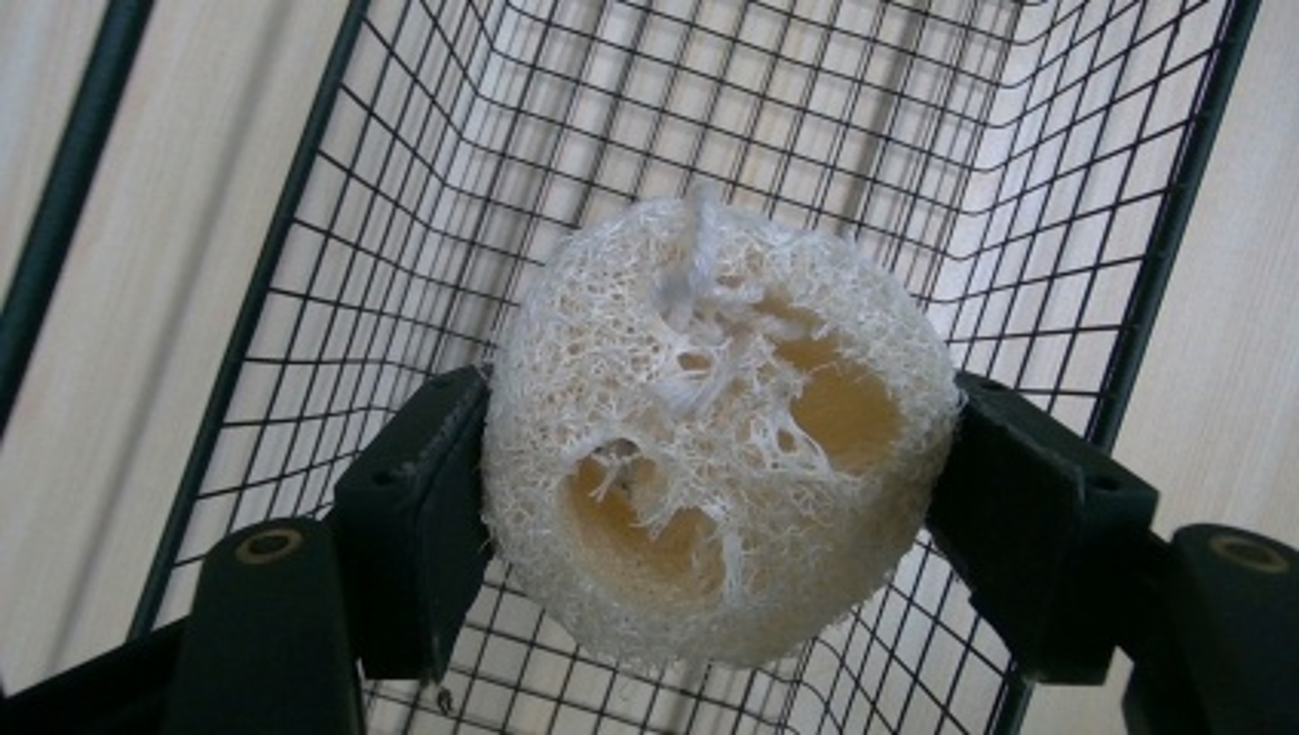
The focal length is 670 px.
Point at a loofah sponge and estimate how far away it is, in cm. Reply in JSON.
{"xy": [727, 399], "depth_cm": 7.8}
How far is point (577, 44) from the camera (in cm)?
18.9
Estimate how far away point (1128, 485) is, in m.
0.066
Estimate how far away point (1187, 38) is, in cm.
19.7
